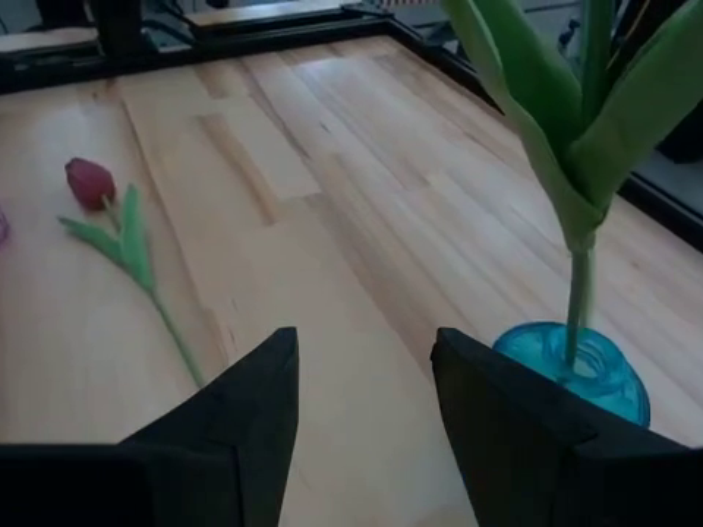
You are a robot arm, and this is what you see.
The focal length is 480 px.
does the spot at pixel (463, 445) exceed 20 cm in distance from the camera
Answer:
No
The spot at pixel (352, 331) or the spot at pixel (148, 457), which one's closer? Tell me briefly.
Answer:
The spot at pixel (148, 457) is the nearer one.
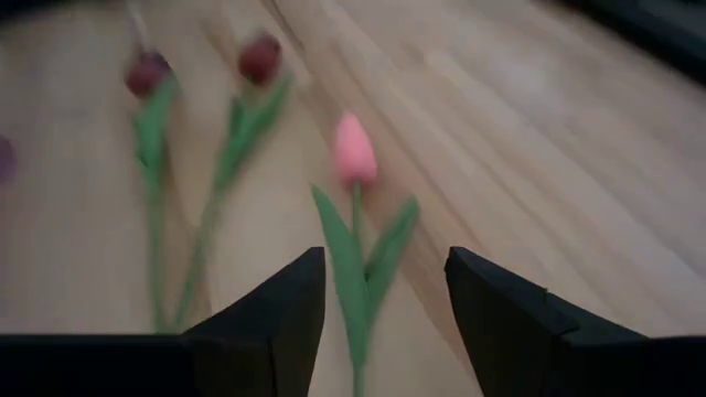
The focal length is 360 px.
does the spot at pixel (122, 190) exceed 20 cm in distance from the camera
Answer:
Yes
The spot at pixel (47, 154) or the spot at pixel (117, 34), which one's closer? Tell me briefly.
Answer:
The spot at pixel (47, 154) is the nearer one.
